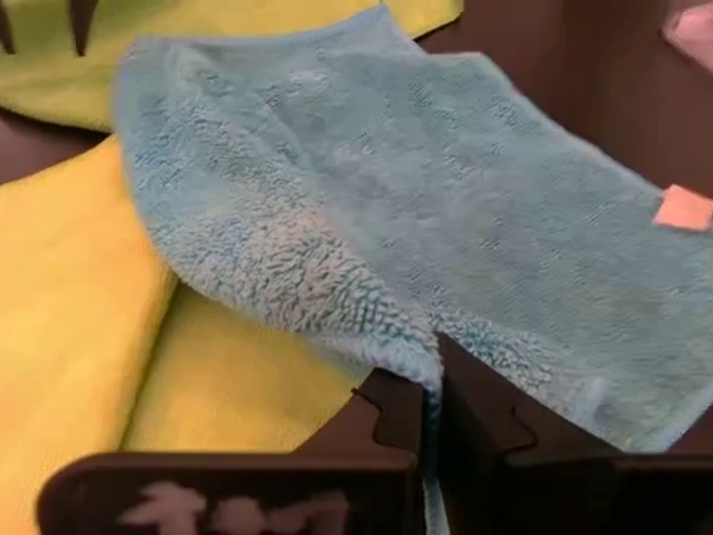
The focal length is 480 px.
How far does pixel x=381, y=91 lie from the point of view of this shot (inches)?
Roughly 10.1 in.
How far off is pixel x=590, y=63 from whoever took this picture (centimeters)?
About 27.7 cm from the camera.
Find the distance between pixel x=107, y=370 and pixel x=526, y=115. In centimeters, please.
That's roughly 22.1 cm.
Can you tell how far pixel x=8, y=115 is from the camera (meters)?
That's 0.296 m.
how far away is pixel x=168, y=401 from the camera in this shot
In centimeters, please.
Somewhere near 17.9 cm.
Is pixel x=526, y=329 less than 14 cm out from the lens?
no
